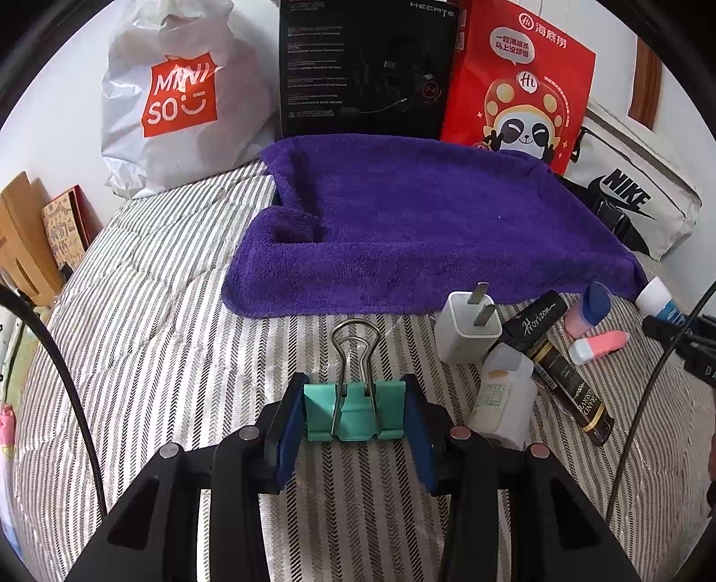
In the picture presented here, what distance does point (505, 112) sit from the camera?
247 mm

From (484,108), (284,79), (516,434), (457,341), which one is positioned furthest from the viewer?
(484,108)

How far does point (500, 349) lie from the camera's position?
11.9 centimetres

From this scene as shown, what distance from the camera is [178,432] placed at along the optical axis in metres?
0.104

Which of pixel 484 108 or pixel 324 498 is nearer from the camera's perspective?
pixel 324 498

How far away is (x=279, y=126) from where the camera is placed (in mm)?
283

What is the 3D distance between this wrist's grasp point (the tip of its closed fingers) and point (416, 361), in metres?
0.034

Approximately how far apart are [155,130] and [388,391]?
0.315 meters

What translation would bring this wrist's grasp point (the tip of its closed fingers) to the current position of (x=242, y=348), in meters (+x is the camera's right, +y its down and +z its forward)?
(-0.058, -0.014, 0.005)

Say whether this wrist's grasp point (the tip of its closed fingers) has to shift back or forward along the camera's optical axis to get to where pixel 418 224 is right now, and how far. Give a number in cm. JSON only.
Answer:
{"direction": "forward", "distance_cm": 7.3}

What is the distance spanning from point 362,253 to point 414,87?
10.91 inches

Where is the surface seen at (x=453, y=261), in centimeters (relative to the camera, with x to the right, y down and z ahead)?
(5.3, -2.5, 13.6)

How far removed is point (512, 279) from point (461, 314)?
5.6cm

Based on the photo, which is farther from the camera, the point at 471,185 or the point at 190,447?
the point at 471,185

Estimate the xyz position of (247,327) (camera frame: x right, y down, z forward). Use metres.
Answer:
(-0.059, 0.010, 0.145)

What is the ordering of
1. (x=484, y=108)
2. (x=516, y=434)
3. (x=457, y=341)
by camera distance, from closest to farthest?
(x=516, y=434) < (x=457, y=341) < (x=484, y=108)

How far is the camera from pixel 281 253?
0.419 feet

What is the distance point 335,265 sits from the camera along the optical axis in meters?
0.132

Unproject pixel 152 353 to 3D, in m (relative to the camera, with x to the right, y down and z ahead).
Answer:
(-0.118, 0.026, 0.129)

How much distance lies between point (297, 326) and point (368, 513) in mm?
100

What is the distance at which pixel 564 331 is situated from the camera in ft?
0.494

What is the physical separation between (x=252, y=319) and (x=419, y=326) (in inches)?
3.70

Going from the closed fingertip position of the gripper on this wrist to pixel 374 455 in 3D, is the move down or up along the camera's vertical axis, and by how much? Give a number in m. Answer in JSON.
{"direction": "down", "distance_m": 0.028}

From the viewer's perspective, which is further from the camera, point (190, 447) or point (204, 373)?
point (204, 373)

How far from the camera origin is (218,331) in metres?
0.142

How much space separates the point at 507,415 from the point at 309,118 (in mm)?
349

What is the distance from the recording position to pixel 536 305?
0.149 meters
